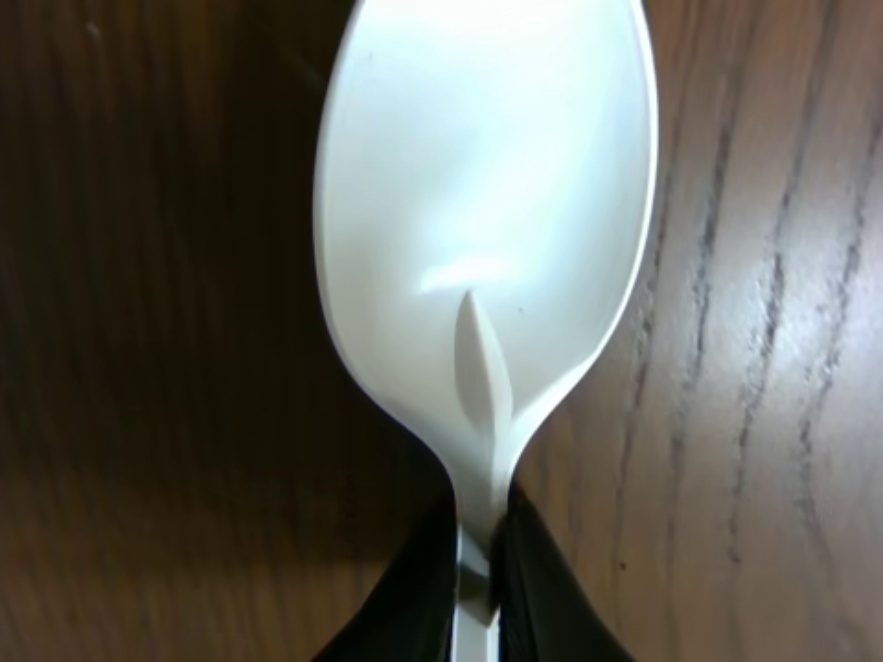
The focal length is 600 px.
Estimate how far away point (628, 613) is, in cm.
10.4
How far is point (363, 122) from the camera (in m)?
0.067
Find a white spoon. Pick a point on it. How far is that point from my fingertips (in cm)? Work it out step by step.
Where the fingertips would meet: at (473, 547), depth ≈ 9.5 cm
White spoon: at (486, 155), depth ≈ 6.9 cm
Ahead = object depth - fingertip depth = 6.9 - 9.5 = -2.6 cm
Right of the fingertips ≈ 0.2 cm
Down from the fingertips ≈ -5.5 cm
Distance = √(ahead² + right² + down²) = √((-2.6)² + 0.2² + (-5.5)²) = 6.1 cm
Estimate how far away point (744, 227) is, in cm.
7.5
